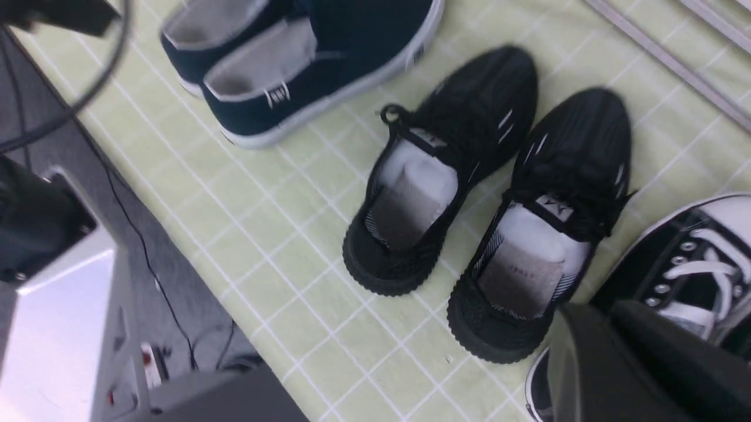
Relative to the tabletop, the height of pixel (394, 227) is 0.056 metres.
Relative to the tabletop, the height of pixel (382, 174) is 0.063 metres.
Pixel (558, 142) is 0.067 metres above the tabletop.
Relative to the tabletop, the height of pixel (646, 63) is 0.000 metres.
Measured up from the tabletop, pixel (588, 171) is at 0.080 metres.
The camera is 0.482 metres above the tabletop.
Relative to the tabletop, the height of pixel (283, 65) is 0.066 metres.
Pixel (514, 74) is 0.057 metres above the tabletop.
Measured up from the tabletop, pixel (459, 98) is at 0.075 metres.
